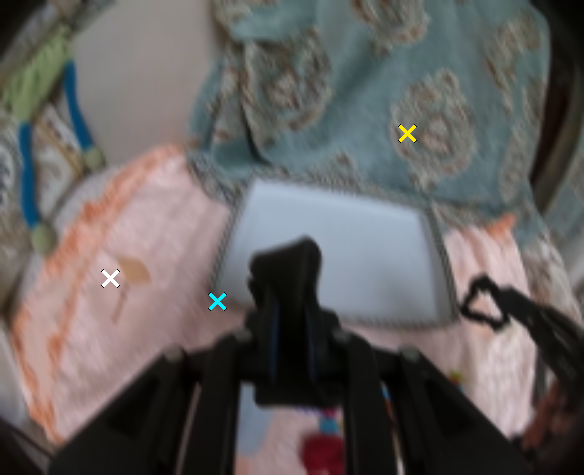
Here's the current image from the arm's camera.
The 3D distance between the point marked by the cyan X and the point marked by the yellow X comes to forty-one centimetres.
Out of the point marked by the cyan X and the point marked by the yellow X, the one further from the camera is the point marked by the yellow X.
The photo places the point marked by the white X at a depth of twenty-five centimetres.
